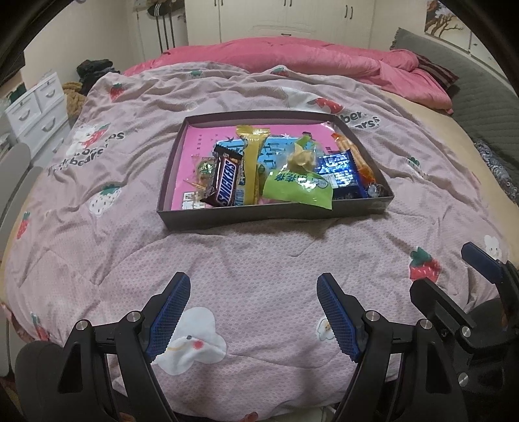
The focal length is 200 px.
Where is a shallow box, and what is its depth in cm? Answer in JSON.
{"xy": [177, 220], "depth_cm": 21.3}
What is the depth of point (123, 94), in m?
0.438
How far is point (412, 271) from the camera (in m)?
0.185
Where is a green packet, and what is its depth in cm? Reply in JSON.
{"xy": [308, 188], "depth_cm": 20.8}
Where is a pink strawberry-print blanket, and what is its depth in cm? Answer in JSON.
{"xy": [253, 343], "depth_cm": 16.2}
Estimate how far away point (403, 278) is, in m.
0.185
